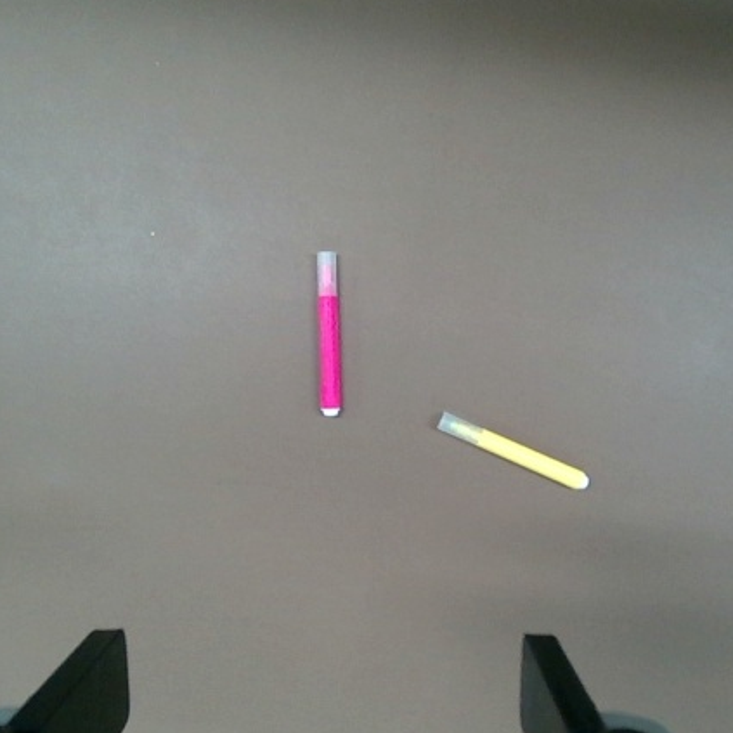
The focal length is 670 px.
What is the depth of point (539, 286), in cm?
55.1
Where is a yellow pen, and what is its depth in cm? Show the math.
Position in the image: (451, 425)
Endpoints: (440, 419), (587, 484)
Size in the image = sqrt((587 - 440)^2 + (484 - 419)^2) = 161 px
Actual size: about 13.4 cm
Distance = focal length * actual size / size in the image = 670 * 13.4 / 161 = 55.8 cm
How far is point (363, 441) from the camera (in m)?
0.566
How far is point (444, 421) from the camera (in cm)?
55.9
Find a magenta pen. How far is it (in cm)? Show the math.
Position in the image: (328, 260)
Endpoints: (327, 251), (330, 416)
Size in the image = sqrt((330 - 327)^2 + (416 - 251)^2) = 165 px
Actual size: about 13.4 cm
Distance = focal length * actual size / size in the image = 670 * 13.4 / 165 = 54.4 cm
